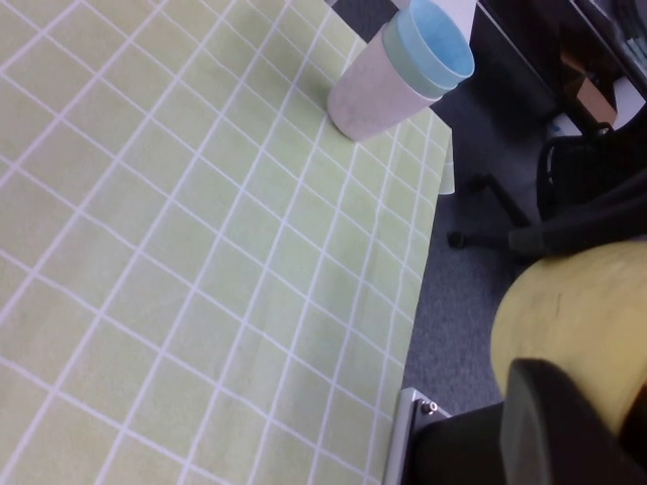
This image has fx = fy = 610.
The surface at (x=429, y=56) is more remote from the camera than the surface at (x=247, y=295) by 0.063 metres.
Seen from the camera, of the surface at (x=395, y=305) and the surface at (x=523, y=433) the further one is the surface at (x=395, y=305).
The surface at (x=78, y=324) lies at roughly 0.290 metres from the camera.
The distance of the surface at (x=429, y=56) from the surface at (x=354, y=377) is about 0.226 metres.
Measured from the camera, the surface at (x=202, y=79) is 0.432 metres away.
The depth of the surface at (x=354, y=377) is 0.390 metres.
